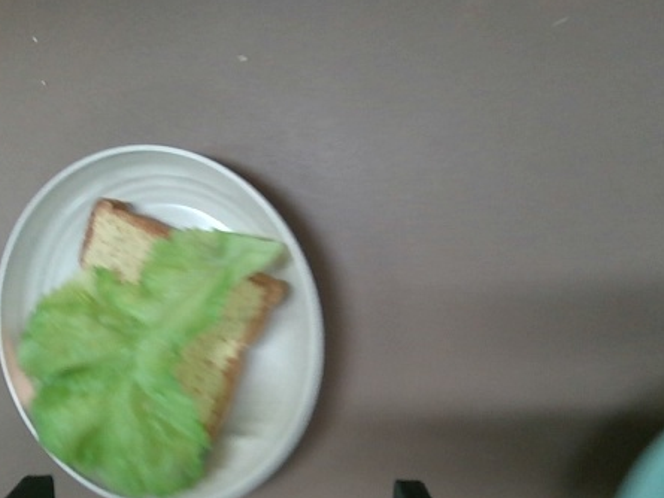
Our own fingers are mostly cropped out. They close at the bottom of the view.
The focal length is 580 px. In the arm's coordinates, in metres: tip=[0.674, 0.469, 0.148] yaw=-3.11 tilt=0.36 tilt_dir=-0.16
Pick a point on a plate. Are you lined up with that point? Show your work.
Plate: at (290, 389)
Where the gripper would land: (343, 381)
Error right in the picture ≈ -0.027 m
Error up in the picture ≈ -0.005 m
Picture right, in the arm's axes = (cos(yaw), sin(yaw)) = (cos(-3.11), sin(-3.11)) = (-1.000, -0.032)
Picture up, in the arm's axes = (-sin(yaw), cos(yaw)) = (0.032, -1.000)
Move = error right · picture right + error up · picture up = -0.027 · (-1.000, -0.032) + (-0.005) · (0.032, -1.000) = (0.027, 0.006) m
Target = tip + move = (0.674, 0.469) + (0.027, 0.006) = (0.701, 0.475) m
Distance to move = √(0.027² + 0.006²) = 0.028 m
Lined up (within 0.02 m)? 0.028 ≥ 0.02, so no
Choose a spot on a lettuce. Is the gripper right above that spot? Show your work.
Lettuce: at (127, 377)
Where the gripper would land: (343, 381)
Error right in the picture ≈ -0.109 m
Error up in the picture ≈ 0.002 m
Picture right, in the arm's axes = (cos(yaw), sin(yaw)) = (cos(-3.11), sin(-3.11)) = (-1.000, -0.032)
Picture up, in the arm's axes = (-sin(yaw), cos(yaw)) = (0.032, -1.000)
Move = error right · picture right + error up · picture up = -0.109 · (-1.000, -0.032) + 0.002 · (0.032, -1.000) = (0.109, 0.001) m
Target = tip + move = (0.674, 0.469) + (0.109, 0.001) = (0.783, 0.470) m
Distance to move = √(0.109² + 0.001²) = 0.109 m
Lined up (within 0.02 m)? 0.109 ≥ 0.02, so no
